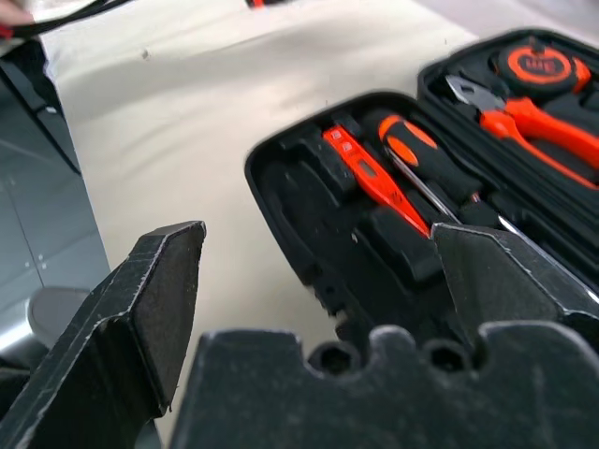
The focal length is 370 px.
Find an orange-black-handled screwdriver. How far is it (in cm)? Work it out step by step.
Location: (371, 175)
Edge pixels: (368, 193), (388, 174)
Span in pixels = √((388 - 368)² + (193 - 174)²) = 28 px
Real span ≈ 1.8 cm
Depth = focal length × real span / span in pixels = 370 × 1.8 / 28 = 23.8 cm
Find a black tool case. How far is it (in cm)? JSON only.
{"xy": [372, 271], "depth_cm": 21.3}
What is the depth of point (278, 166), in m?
0.263
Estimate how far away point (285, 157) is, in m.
0.263
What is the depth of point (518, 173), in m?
0.223
